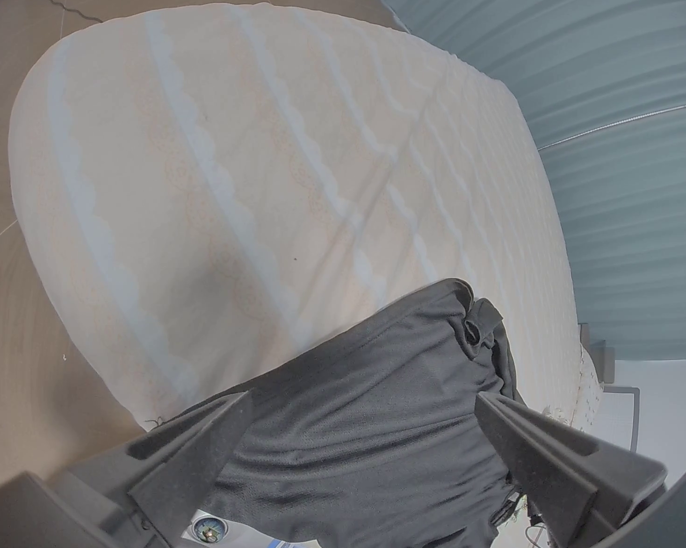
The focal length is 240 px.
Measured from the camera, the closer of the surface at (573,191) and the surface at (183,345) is the surface at (183,345).
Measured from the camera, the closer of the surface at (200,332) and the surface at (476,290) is the surface at (200,332).
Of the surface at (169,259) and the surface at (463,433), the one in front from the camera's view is the surface at (169,259).
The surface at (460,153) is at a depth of 32.7 cm.
